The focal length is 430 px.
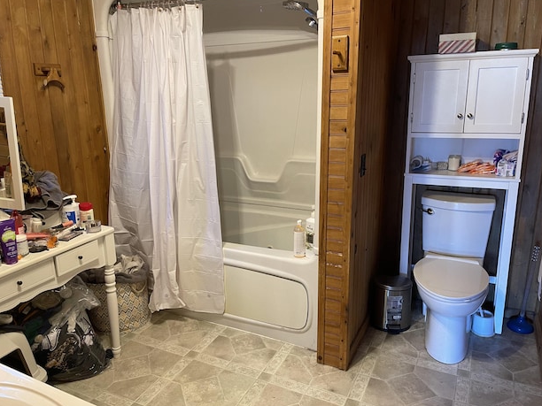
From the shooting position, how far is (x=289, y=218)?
329cm

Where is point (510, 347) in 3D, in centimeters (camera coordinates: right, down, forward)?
(136, 82, 248)

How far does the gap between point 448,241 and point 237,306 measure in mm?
1358

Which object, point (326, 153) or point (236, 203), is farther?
point (236, 203)

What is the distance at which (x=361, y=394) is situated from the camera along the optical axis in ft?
6.90

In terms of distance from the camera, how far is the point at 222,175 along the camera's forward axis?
3477 millimetres

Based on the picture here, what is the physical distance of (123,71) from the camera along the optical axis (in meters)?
2.54

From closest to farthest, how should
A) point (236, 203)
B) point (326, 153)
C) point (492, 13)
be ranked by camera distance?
1. point (326, 153)
2. point (492, 13)
3. point (236, 203)

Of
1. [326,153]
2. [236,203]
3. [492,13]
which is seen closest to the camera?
[326,153]

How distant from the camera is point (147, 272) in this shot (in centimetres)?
272

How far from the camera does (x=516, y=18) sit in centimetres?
244

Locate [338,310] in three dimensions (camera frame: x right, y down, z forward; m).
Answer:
(0.35, 0.55, 2.23)

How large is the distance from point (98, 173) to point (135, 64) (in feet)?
2.40

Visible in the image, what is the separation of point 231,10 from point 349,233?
6.41ft

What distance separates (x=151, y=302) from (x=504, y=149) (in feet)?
7.68

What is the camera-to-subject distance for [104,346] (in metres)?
2.49

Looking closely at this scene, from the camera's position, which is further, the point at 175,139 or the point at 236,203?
the point at 236,203

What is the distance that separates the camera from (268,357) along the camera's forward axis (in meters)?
2.40

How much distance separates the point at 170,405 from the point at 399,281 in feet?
4.91

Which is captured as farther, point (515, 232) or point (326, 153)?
point (515, 232)

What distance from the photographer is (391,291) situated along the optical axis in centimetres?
260

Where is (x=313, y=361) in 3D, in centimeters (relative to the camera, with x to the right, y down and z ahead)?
(23, 86, 237)

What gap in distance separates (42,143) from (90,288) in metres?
0.87
